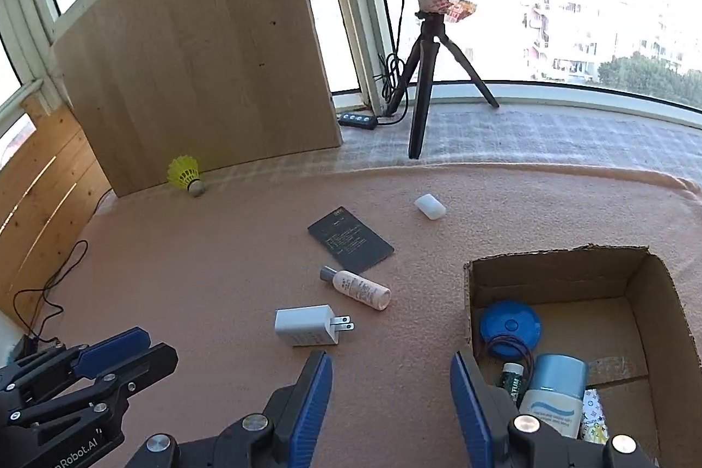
**Question:** In a left-to-right scan of the image, is the yellow shuttlecock near (184,173) met before or after the midpoint?
**Answer:** before

**Question:** Cropping steadily from the right border, which object starts losing pixels first: the charger near (299,326) or the yellow shuttlecock near (184,173)?
**Answer:** the charger

**Question:** In standard image coordinates, is the x value of the cardboard box near (601,301) less than half the image width?
**Answer:** no

**Question:** Which half of a non-mirrored copy of this photo contains the blue round disc near (513,318), left or right?
**Answer:** right

**Question:** If this photo were converted to a disparity image with closer points shown lighter, which would be lighter, the yellow shuttlecock near (184,173) or the blue round disc near (513,318)?
**Answer:** the blue round disc

**Question:** If the charger near (299,326) and the blue round disc near (513,318) swapped places, which one would move leftward in the picture, the charger near (299,326) or the blue round disc near (513,318)?
**Answer:** the blue round disc

